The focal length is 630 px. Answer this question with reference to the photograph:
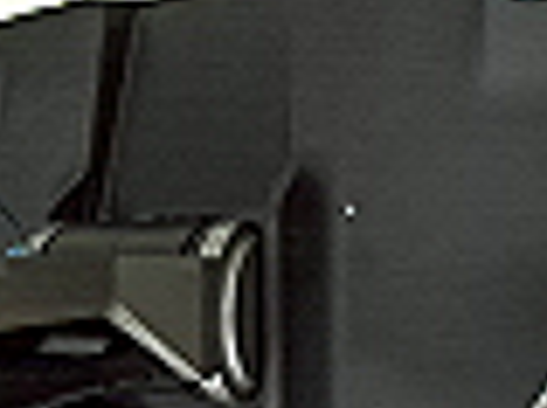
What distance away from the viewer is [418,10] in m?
0.470

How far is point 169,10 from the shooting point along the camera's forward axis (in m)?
0.612

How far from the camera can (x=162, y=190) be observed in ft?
1.805

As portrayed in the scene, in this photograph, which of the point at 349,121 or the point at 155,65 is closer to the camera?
the point at 349,121

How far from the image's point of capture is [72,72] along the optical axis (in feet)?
1.914

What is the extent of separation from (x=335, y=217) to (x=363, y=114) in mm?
78

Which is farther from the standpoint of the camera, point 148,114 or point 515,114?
point 148,114

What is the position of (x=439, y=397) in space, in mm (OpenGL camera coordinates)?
(106, -126, -430)

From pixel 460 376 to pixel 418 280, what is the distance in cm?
6.6

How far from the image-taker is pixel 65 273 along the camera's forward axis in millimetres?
298

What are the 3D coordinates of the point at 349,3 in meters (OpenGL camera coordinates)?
(0.057, 0.153, -0.485)

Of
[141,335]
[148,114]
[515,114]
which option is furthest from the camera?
[148,114]

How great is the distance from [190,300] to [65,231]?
0.132 m

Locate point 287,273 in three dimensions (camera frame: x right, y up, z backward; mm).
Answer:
(9, -51, -466)

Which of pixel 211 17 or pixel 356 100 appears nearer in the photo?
pixel 356 100

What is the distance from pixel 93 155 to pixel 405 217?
0.282 m

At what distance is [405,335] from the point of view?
44.2 cm

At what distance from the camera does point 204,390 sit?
0.390 meters

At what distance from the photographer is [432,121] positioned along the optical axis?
1.497ft

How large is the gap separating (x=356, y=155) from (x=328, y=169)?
0.022 meters

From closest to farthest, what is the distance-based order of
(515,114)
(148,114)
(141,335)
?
(141,335) < (515,114) < (148,114)

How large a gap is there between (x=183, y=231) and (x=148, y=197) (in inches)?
6.10

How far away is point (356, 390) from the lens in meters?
0.443
